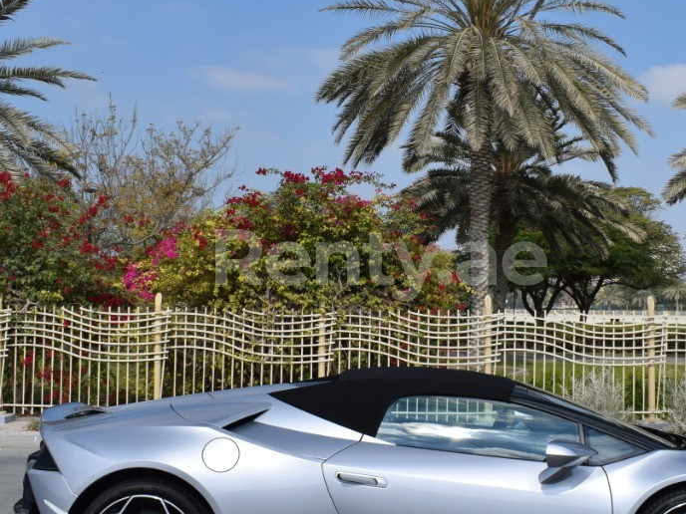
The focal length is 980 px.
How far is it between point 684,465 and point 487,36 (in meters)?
15.6

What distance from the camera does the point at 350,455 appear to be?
4.74 meters

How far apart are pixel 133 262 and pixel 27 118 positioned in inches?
149

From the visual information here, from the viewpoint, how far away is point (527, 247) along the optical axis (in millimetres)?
46021

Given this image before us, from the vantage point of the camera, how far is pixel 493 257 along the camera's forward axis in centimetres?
4292

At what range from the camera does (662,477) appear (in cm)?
467

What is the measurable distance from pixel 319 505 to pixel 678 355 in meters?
9.72

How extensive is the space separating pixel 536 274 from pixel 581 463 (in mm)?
44027

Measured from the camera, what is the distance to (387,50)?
64.9ft

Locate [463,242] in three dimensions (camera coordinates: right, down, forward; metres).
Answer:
(4.33, -0.52, 35.07)

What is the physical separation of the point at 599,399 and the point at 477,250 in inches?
377

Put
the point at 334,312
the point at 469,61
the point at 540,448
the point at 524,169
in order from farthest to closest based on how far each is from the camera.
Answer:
1. the point at 524,169
2. the point at 469,61
3. the point at 334,312
4. the point at 540,448

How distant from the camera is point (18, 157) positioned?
20171mm

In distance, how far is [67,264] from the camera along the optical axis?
47.4ft

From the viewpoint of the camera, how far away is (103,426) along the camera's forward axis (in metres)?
5.12

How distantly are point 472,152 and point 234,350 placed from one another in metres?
9.48

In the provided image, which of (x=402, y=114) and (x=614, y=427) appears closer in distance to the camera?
(x=614, y=427)

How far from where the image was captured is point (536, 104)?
20.2 metres

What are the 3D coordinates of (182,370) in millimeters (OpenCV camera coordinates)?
(-2227, 1579, 13741)

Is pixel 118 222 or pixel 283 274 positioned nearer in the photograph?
pixel 283 274

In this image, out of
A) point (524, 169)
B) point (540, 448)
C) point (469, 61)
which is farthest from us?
point (524, 169)

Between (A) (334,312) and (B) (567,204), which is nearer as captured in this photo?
(A) (334,312)

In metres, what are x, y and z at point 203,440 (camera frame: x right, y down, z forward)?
(-0.69, 0.91, 4.88)
